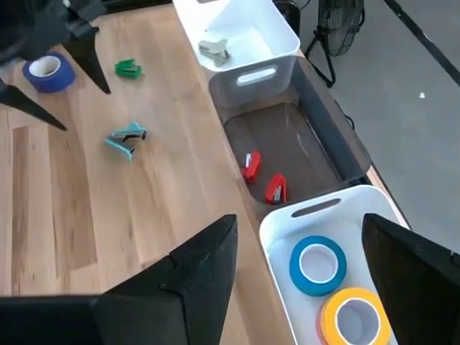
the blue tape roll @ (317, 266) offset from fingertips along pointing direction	187 millimeters
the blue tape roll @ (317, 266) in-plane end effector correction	right 37 millimeters; down 161 millimeters
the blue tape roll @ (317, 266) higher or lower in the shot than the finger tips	lower
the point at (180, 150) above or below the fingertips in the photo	above
